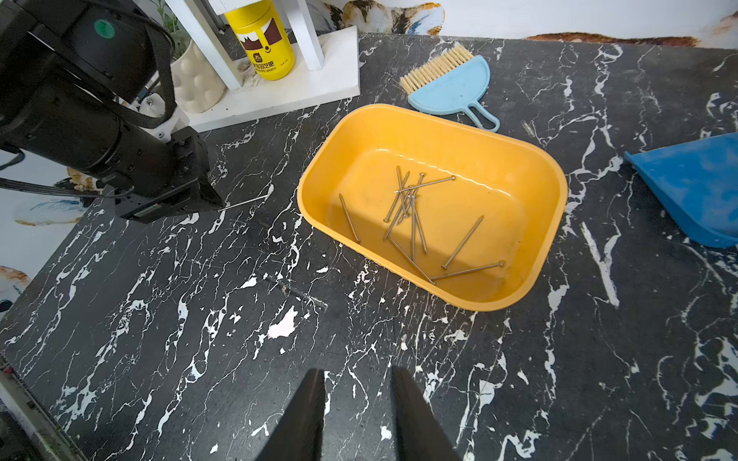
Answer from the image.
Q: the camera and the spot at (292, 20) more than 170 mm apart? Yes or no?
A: Yes
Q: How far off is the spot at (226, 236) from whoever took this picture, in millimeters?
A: 376
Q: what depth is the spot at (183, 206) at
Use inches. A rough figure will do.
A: 12
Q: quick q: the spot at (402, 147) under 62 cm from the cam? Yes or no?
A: Yes
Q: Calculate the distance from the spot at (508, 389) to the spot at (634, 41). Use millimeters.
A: 469
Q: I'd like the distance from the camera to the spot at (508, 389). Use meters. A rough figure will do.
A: 0.23
